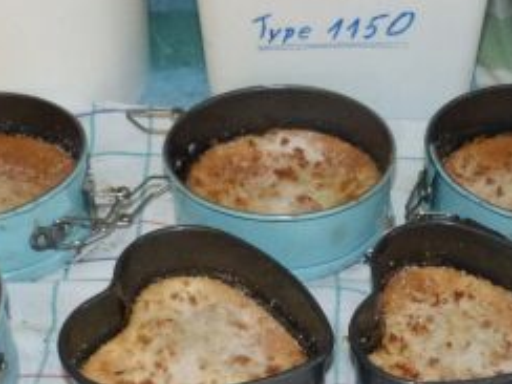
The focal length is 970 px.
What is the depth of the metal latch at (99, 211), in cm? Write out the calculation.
Edge pixels: (32, 250), (164, 176)
True size ≈ 8.1 cm
Size in the image = √((164 − 32)² + (250 − 176)²) = 151 px
Depth = focal length × true size ÷ size in the image = 970 × 8.1 ÷ 151 = 52.0 cm
